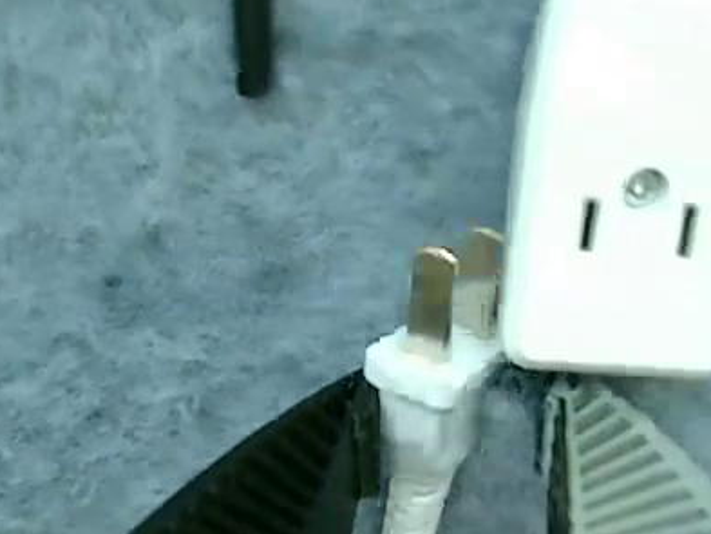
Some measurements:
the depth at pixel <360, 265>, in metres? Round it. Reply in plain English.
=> The depth of pixel <360, 265> is 0.12 metres.
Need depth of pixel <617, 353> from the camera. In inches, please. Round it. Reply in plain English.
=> The depth of pixel <617, 353> is 4 inches.
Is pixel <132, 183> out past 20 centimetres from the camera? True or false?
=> false
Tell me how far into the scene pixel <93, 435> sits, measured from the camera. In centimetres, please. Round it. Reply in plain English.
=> Along the camera's viewing axis, pixel <93, 435> is 14 centimetres out.
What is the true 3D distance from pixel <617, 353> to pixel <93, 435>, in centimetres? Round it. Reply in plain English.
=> From pixel <617, 353> to pixel <93, 435> it is 8 centimetres.
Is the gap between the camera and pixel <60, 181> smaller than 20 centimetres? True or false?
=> true
